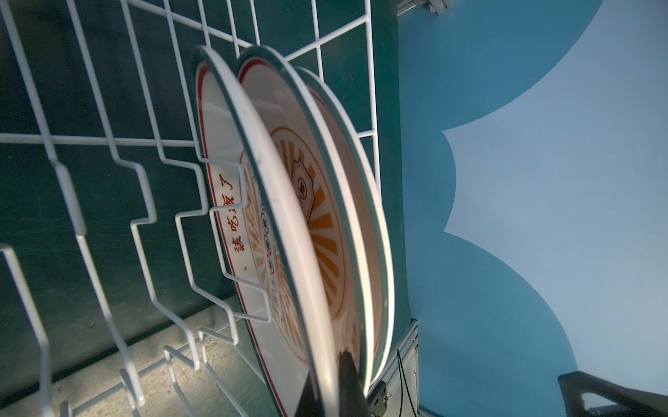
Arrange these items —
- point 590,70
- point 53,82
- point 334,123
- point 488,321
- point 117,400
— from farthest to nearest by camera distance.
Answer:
point 488,321 > point 590,70 > point 117,400 > point 53,82 > point 334,123

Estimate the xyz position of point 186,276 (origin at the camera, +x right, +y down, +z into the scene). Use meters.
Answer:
(-0.121, 0.036, 0.197)

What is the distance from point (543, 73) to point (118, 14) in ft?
1.91

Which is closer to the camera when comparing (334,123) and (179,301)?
(334,123)

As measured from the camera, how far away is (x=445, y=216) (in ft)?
1.82

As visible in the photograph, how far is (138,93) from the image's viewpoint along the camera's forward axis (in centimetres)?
16.3

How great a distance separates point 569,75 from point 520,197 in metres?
0.20

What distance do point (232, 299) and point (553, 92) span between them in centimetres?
58.9

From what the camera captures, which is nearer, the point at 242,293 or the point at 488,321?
the point at 242,293

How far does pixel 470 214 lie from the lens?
1.718ft

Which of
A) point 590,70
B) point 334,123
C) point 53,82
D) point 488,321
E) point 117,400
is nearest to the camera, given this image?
point 334,123

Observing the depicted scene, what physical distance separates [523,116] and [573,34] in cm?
11.8

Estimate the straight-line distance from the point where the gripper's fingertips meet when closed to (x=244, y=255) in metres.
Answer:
0.13

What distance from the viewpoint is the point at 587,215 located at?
0.41 meters

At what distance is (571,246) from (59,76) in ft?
2.26

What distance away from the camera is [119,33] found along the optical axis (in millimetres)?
154

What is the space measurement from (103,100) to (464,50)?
0.57 meters

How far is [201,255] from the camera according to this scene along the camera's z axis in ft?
0.68

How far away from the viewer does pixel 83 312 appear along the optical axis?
15.2cm

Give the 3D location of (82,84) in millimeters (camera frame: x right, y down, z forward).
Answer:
(-151, -84, 143)

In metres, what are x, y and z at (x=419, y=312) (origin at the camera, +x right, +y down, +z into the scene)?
(0.251, 0.215, 0.652)

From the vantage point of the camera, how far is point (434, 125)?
52.1 cm

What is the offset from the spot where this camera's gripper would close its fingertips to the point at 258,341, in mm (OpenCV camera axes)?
(-60, 38, 106)

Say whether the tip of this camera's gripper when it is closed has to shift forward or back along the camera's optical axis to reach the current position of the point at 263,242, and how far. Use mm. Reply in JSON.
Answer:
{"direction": "forward", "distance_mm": 71}

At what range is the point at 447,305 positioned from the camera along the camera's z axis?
0.60 m

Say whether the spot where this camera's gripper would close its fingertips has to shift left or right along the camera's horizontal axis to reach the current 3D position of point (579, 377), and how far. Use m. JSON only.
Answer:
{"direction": "right", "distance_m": 0.178}

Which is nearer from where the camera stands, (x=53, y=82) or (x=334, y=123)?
(x=334, y=123)
